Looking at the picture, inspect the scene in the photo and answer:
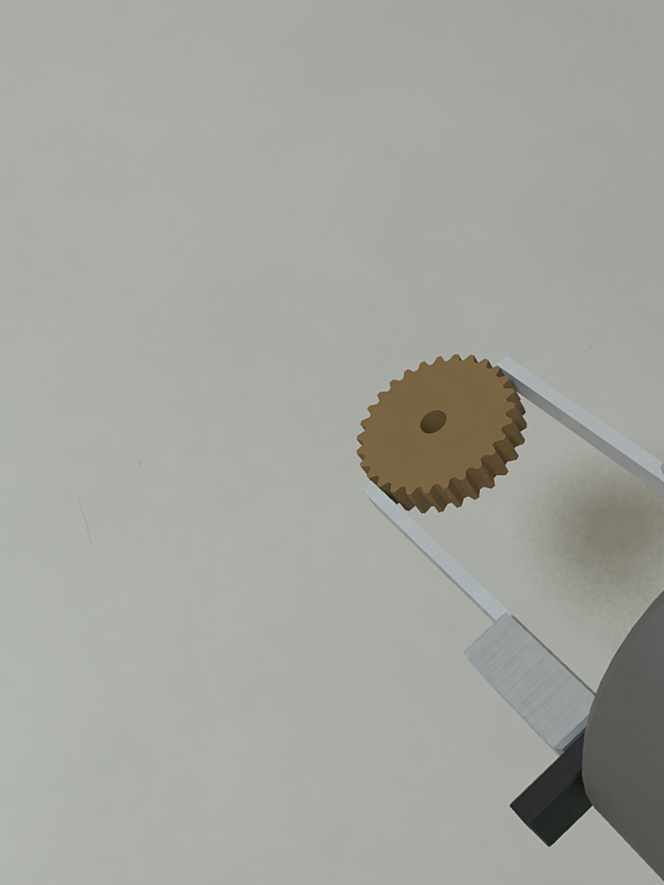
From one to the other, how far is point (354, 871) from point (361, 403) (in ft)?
0.614

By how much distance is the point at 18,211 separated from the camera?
0.494 meters

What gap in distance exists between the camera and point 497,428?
299mm

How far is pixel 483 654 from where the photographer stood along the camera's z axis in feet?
0.840

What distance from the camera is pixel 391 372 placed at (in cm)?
48.9

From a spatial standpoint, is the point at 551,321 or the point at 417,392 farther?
the point at 551,321

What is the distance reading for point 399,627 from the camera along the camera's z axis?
460mm

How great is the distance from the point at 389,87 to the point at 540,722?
1.198 ft

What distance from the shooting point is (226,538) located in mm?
463

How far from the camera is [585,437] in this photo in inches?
11.54

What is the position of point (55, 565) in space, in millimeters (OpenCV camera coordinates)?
(-110, 49, 453)

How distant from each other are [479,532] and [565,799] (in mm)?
243

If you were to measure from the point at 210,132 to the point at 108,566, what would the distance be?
0.201 meters

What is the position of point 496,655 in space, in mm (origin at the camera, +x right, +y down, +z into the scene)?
(37, 48, 254)

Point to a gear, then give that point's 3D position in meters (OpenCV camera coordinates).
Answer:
(442,433), at (0.030, -0.002, 0.307)

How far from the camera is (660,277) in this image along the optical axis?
1.687 feet

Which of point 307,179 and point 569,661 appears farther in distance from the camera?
point 307,179

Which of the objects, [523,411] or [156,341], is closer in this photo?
[523,411]
